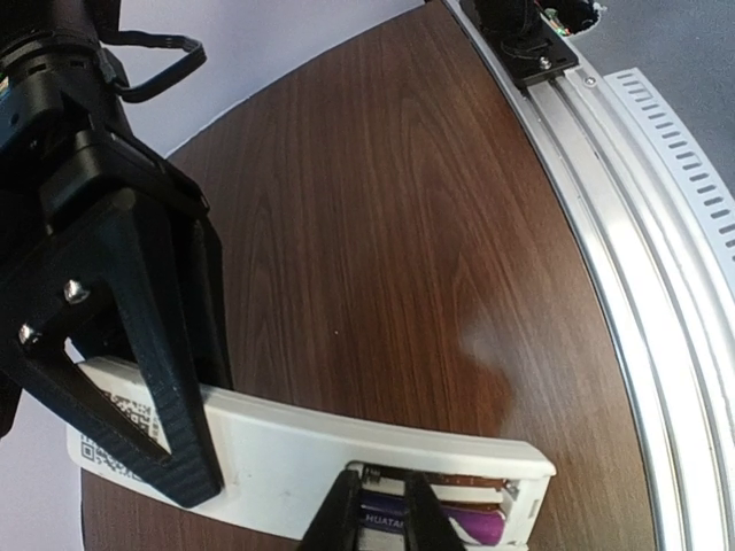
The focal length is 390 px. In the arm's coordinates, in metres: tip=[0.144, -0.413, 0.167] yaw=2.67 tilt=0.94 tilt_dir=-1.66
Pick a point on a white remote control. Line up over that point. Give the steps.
White remote control: pixel (288, 441)
Going straight down, the gripper lands at: (384, 487)
Error right in the image ≈ -0.017 m
Error up in the image ≈ 0.011 m
Image right, in the arm's axes = (cos(yaw), sin(yaw)) = (cos(2.67), sin(2.67)) = (-0.891, 0.454)
Image up, in the arm's axes = (-sin(yaw), cos(yaw)) = (-0.454, -0.891)
Move = error right × image right + error up × image up = -0.017 × (-0.891, 0.454) + 0.011 × (-0.454, -0.891) = (0.010, -0.018) m
Target = tip + move = (0.144, -0.413) + (0.010, -0.018) = (0.154, -0.431) m
Length of the move = √(0.010² + (-0.018)²) = 0.021 m
Lined up before moving (within 0.02 m)? 0.021 ≥ 0.02, so no
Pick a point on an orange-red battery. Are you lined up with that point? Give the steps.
Orange-red battery: pixel (459, 483)
Going straight down, the gripper lands at: (384, 487)
Error right in the image ≈ 0.018 m
Error up in the image ≈ 0.000 m
Image right, in the arm's axes = (cos(yaw), sin(yaw)) = (cos(2.67), sin(2.67)) = (-0.891, 0.454)
Image up, in the arm's axes = (-sin(yaw), cos(yaw)) = (-0.454, -0.891)
Move = error right × image right + error up × image up = 0.018 × (-0.891, 0.454) + 0.000 × (-0.454, -0.891) = (-0.016, 0.008) m
Target = tip + move = (0.144, -0.413) + (-0.016, 0.008) = (0.128, -0.405) m
Length of the move = √((-0.016)² + 0.008²) = 0.018 m
Lined up (within 0.02 m)? 0.018 < 0.02, so yes
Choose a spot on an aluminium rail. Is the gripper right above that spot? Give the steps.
Aluminium rail: pixel (643, 230)
Going straight down, the gripper lands at: (384, 487)
Error right in the image ≈ 0.125 m
Error up in the image ≈ 0.139 m
Image right, in the arm's axes = (cos(yaw), sin(yaw)) = (cos(2.67), sin(2.67)) = (-0.891, 0.454)
Image up, in the arm's axes = (-sin(yaw), cos(yaw)) = (-0.454, -0.891)
Move = error right × image right + error up × image up = 0.125 × (-0.891, 0.454) + 0.139 × (-0.454, -0.891) = (-0.174, -0.067) m
Target = tip + move = (0.144, -0.413) + (-0.174, -0.067) = (-0.030, -0.480) m
Length of the move = √((-0.174)² + (-0.067)²) = 0.186 m
Lined up (within 0.02 m)? 0.186 ≥ 0.02, so no
